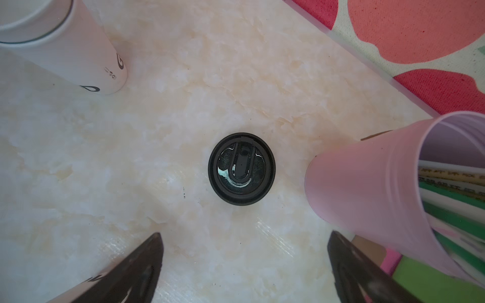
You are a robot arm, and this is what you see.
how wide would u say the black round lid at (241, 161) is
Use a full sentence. A grasp on the black round lid at (241, 161) requires a jaw opening of about 89 millimeters.
